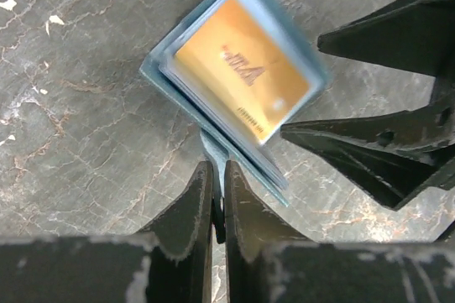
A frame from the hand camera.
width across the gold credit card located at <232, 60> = 55 millimetres.
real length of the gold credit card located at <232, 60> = 85 millimetres.
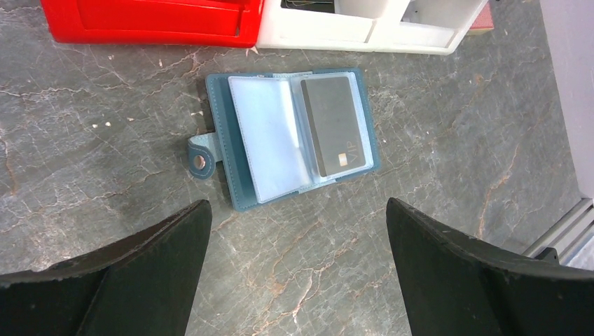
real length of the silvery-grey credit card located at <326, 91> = 84 millimetres.
